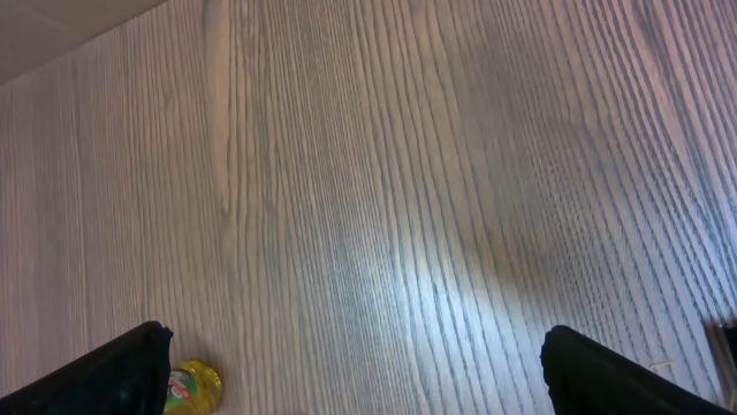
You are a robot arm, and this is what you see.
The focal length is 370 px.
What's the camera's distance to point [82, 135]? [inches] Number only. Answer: 17.7
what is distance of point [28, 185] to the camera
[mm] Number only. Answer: 474
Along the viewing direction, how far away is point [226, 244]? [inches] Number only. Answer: 14.3
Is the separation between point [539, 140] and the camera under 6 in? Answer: no
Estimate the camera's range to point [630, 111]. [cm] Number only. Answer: 25.7
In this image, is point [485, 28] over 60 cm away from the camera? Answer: no
